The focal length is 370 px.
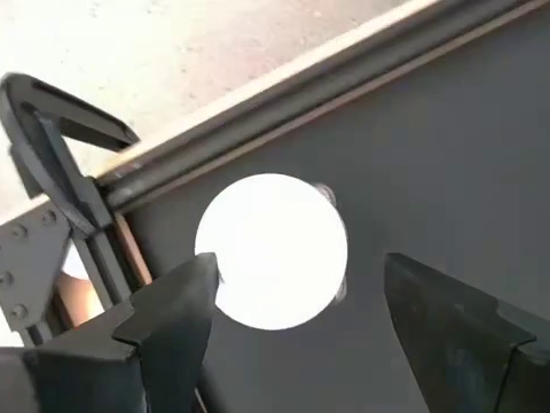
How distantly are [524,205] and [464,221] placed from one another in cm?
3.2

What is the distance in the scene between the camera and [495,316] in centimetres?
6.8

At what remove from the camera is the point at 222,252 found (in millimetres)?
109

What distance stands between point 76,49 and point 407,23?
3.651 feet

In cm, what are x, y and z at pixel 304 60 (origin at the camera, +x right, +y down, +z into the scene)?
(1.5, -7.5, 19.1)

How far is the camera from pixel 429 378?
0.083 metres

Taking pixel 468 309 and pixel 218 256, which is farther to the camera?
pixel 218 256

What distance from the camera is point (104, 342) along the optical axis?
59 mm

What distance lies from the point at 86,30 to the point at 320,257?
1.188 metres

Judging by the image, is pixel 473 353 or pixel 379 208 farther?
pixel 379 208

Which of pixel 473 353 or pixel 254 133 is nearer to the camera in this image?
pixel 473 353

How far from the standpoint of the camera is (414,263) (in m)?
0.096

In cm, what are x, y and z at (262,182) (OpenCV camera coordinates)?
(-0.4, -0.7, 10.9)

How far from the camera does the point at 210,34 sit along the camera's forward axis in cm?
98.4

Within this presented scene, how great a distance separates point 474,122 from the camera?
201 millimetres

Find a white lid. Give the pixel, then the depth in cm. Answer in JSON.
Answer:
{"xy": [272, 249], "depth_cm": 10.8}

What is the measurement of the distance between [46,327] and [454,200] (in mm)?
237

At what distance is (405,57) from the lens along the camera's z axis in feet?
0.631
